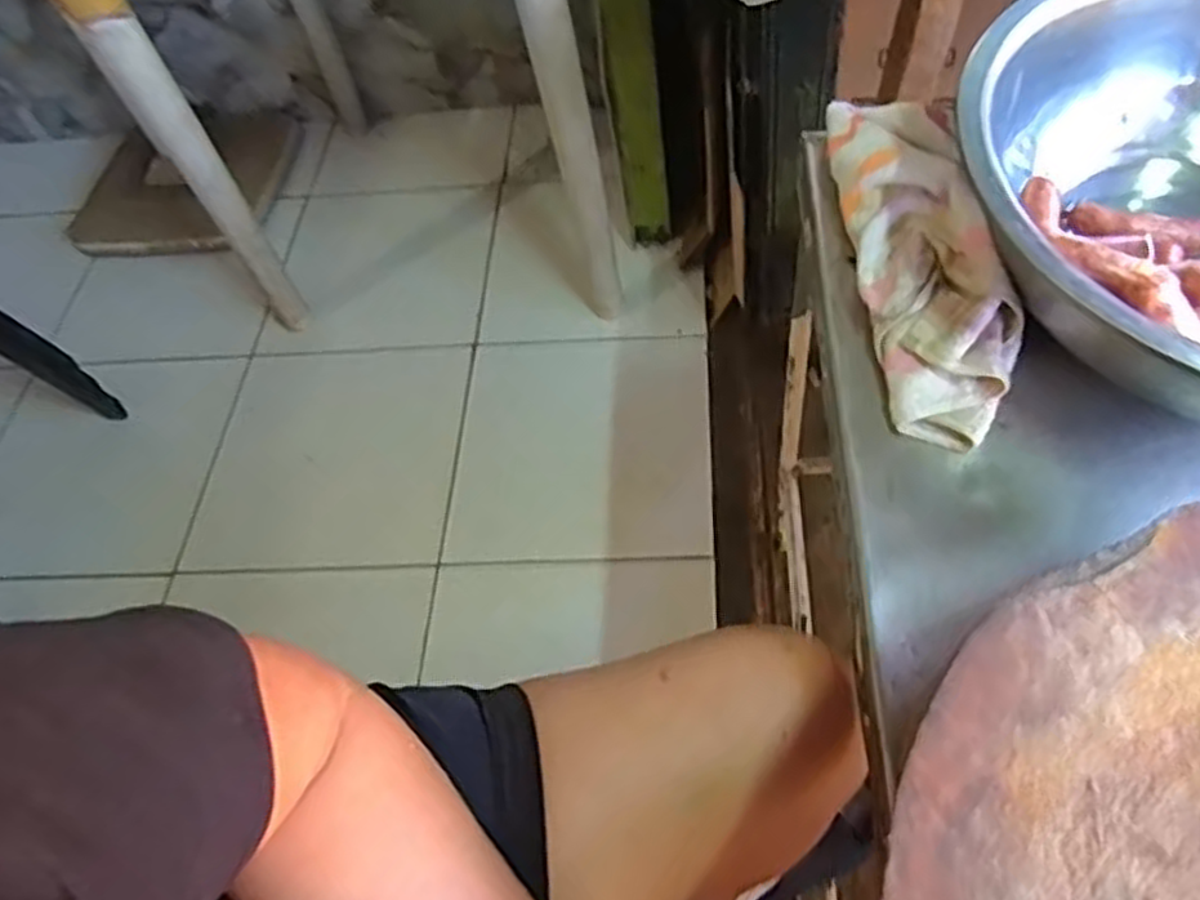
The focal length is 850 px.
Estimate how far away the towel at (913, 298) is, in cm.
60.0
